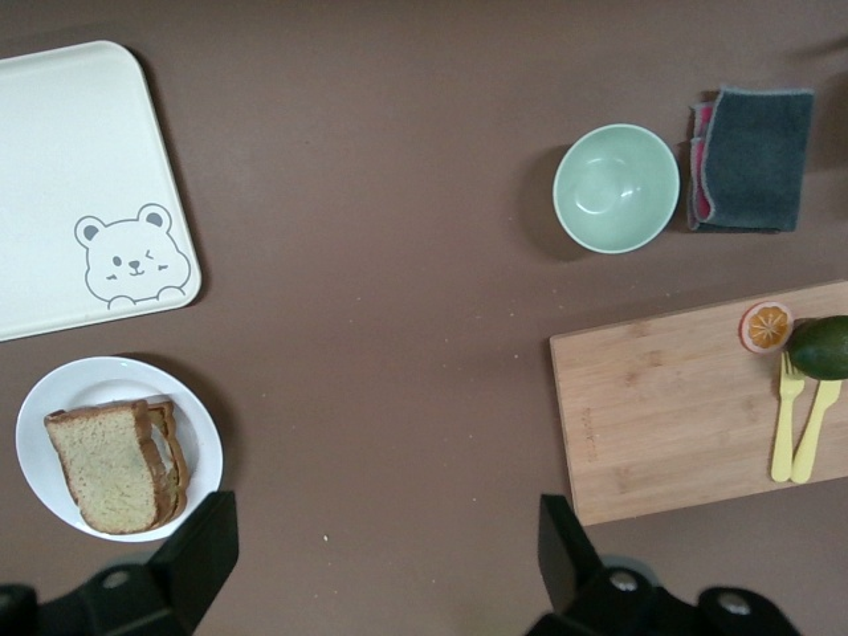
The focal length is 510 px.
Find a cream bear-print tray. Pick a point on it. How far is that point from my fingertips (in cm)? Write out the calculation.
Where the fingertips would meet: at (393, 506), depth ≈ 16.4 cm
Cream bear-print tray: at (96, 241), depth ≈ 54.2 cm
Forward = object depth − fingertip depth = 54.2 − 16.4 = 37.8 cm
Right of the fingertips ≈ -34.3 cm
Down from the fingertips ≈ -14.3 cm
Distance = √(forward² + right² + down²) = √(37.8² + (-34.3)² + (-14.3)²) = 53.0 cm
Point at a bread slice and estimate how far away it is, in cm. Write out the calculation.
Pixel: (110, 456)
Edge pixels: (97, 407), (136, 531)
Size in pixels = √((136 − 97)² + (531 − 407)²) = 130 px
Physical size ≈ 14.0 cm
Distance = focal length × physical size / size in pixels = 510 × 14.0 / 130 = 54.9 cm
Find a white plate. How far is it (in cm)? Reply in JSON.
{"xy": [89, 380], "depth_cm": 55.8}
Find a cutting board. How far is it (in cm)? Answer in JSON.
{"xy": [669, 404], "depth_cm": 57.8}
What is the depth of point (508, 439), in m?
0.60
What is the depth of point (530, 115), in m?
0.52
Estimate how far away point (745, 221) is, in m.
0.52
